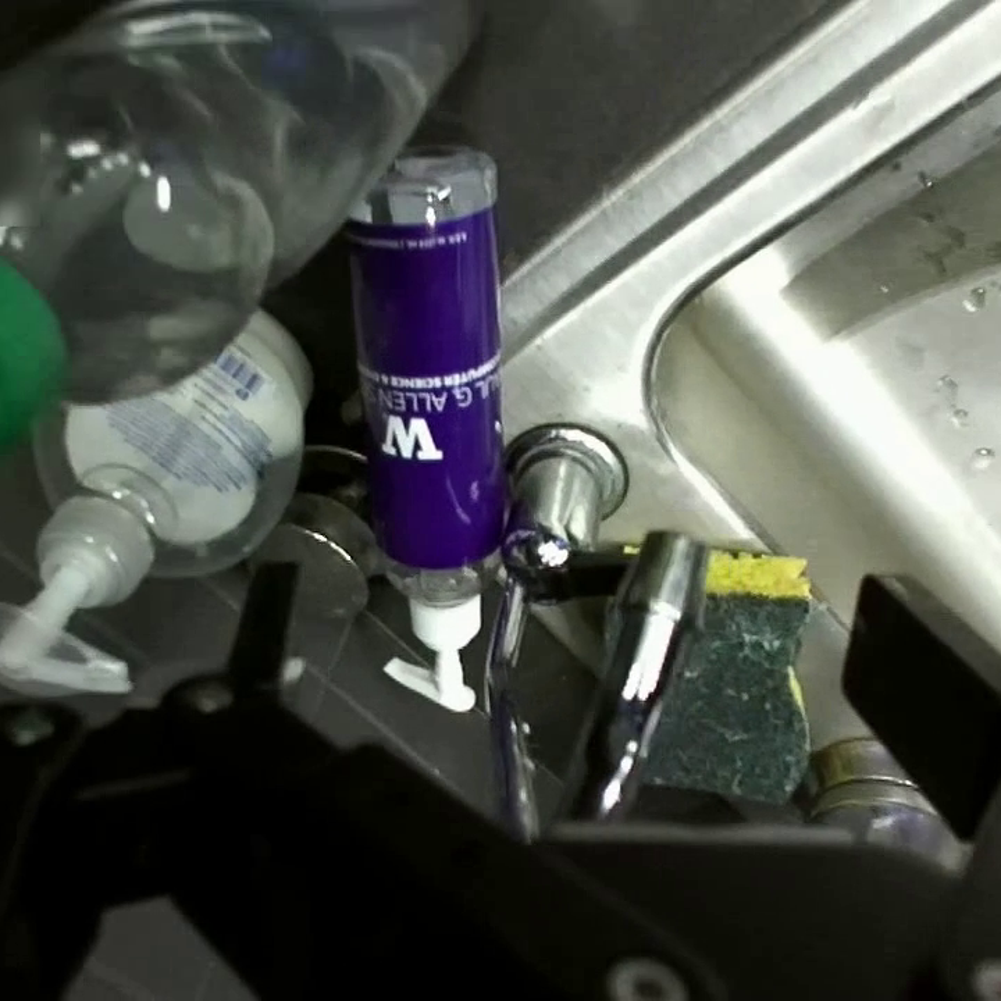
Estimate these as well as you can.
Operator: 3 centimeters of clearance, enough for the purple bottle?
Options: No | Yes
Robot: No
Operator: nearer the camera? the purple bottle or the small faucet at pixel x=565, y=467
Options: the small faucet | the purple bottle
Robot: the purple bottle
